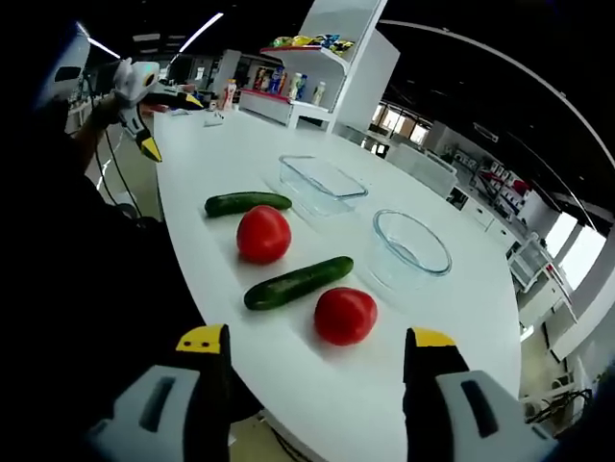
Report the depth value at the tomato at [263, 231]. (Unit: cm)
23.1 cm
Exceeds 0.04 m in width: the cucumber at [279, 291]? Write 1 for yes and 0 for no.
0
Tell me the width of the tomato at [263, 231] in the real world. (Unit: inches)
2.7 in
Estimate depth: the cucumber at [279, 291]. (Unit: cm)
20.6 cm
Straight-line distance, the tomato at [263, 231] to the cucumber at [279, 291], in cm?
7.2 cm
